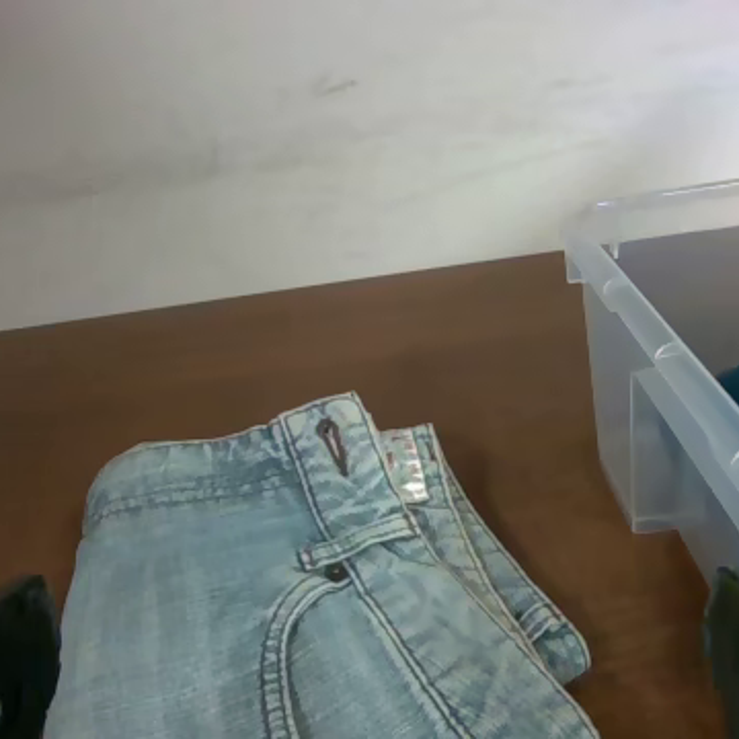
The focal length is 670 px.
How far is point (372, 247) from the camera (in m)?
0.61
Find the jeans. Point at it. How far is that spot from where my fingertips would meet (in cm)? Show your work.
Where the fingertips would meet: at (379, 607), depth ≈ 9.5 cm
Jeans: at (304, 604), depth ≈ 26.4 cm
Forward = object depth − fingertip depth = 26.4 − 9.5 = 16.9 cm
Right of the fingertips ≈ -3.1 cm
Down from the fingertips ≈ 5.8 cm
Total distance = √(forward² + right² + down²) = √(16.9² + (-3.1)² + 5.8²) = 18.1 cm
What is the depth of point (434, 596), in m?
0.26
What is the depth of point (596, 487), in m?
0.35
